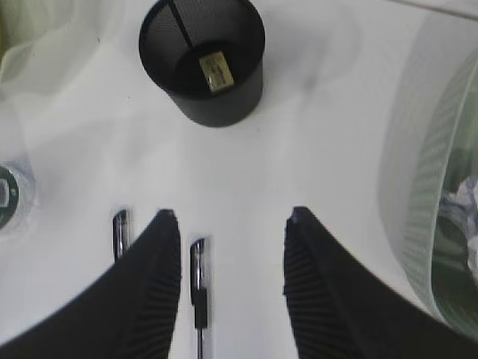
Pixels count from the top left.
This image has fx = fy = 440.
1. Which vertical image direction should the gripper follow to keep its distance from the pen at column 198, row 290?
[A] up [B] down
A
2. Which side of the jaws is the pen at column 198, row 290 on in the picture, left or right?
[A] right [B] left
B
